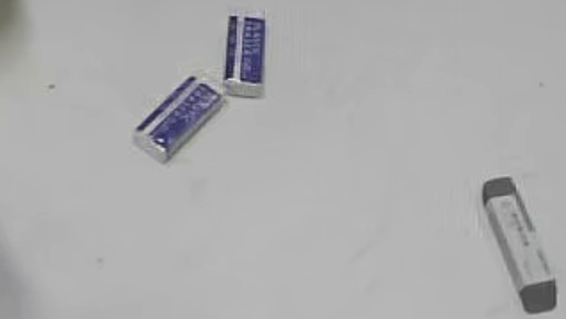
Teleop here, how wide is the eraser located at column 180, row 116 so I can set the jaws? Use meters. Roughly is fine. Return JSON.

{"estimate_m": 0.02}

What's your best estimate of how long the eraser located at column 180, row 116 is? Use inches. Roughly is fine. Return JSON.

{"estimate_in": 2}

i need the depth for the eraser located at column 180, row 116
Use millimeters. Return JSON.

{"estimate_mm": 422}

